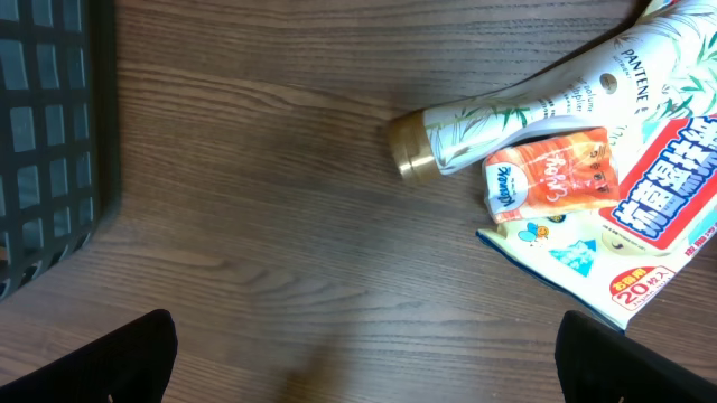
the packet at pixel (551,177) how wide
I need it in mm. about 48 mm
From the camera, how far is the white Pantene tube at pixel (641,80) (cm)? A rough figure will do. about 20 cm
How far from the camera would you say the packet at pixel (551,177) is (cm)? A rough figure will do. about 23 cm
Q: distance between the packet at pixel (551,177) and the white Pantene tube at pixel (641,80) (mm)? about 70 mm
